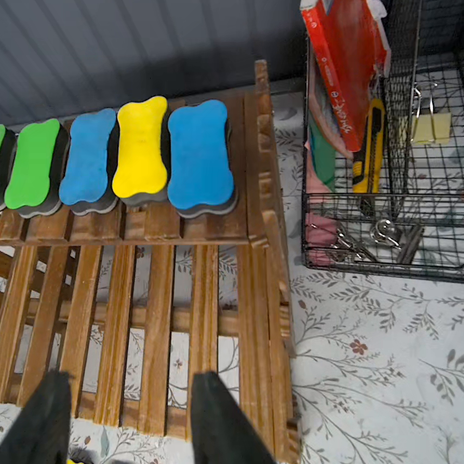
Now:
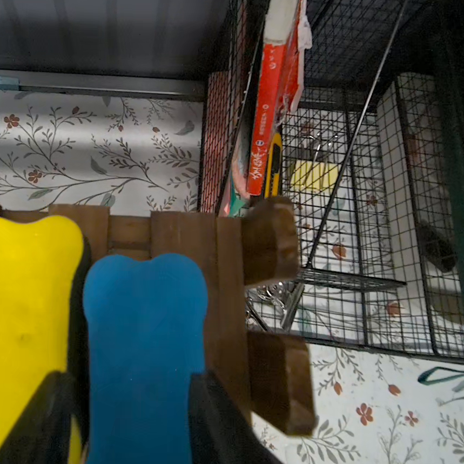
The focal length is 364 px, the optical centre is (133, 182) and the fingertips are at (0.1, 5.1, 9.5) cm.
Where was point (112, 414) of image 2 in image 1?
[181, 161]
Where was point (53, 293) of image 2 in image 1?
[155, 124]
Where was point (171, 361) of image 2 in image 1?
[208, 142]
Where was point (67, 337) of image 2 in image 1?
[160, 138]
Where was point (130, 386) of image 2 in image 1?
[190, 151]
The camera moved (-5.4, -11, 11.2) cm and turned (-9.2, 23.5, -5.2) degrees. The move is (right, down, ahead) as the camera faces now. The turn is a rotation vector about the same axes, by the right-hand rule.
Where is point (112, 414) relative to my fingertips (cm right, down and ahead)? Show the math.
In image 1: (181, 161)
Lens distortion: small
With the camera's turn undone = (181, 161) rotated by (9.2, -23.5, 5.2) degrees = (33, 97)
Parallax in y = 97 - 414 = -317 px
Pixels from centre = 97 - 182 = -85 px
Depth = (focal length · move down - pixels from centre · move ahead) / parallax = (364 · (-11) - (-85) · 11.2) / (-317) = (-4004 - (-952)) / (-317) = -3052 / (-317) = 9.6 cm
Right of the camera ≈ -0.6 cm
Down from the camera ≈ 5.7 cm
From the fingertips = (right, down, depth) - fingertips = (-0.6, 5.7, 9.6) - (0.1, 5.1, 9.5) = (-0.7, 0.6, 0.1) cm
Between the fingers? yes
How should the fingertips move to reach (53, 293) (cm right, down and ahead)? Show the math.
In image 1: (155, 124)
Lens distortion: small
With the camera's turn undone = (155, 124) rotated by (9.2, -23.5, 5.2) degrees = (7, 51)
Parallax in y = 51 - 293 = -242 px
Pixels from centre = 51 - 182 = -131 px
Depth = (focal length · move down - pixels from centre · move ahead) / parallax = (364 · (-11) - (-131) · 11.2) / (-242) = (-4004 - (-1467.2)) / (-242) = -2536.8 / (-242) = 10.5 cm
Right of the camera ≈ -2.3 cm
Down from the camera ≈ 3.0 cm
From the fingertips = (right, down, depth) - fingertips = (-2.3, 3.0, 10.5) - (0.1, 5.1, 9.5) = (-2.4, -2.1, 1.0) cm
Between the fingers? no
